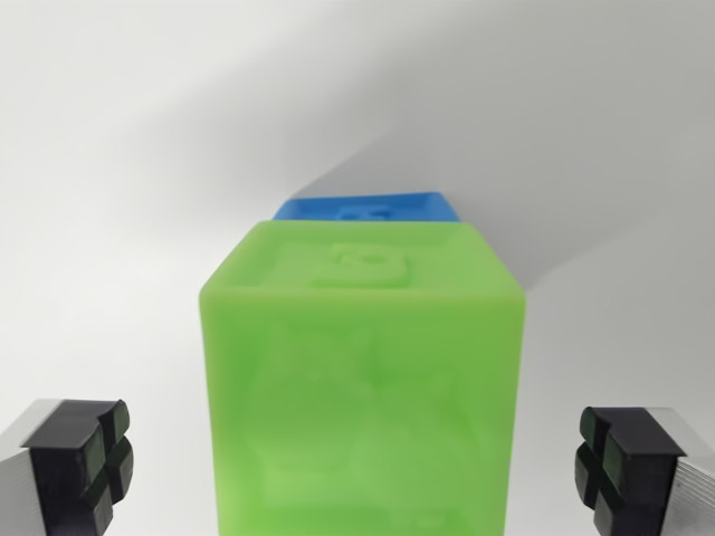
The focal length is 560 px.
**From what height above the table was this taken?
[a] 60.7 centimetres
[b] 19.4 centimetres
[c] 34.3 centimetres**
[b]

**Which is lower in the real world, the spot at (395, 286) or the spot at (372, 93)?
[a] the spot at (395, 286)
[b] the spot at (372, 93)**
[b]

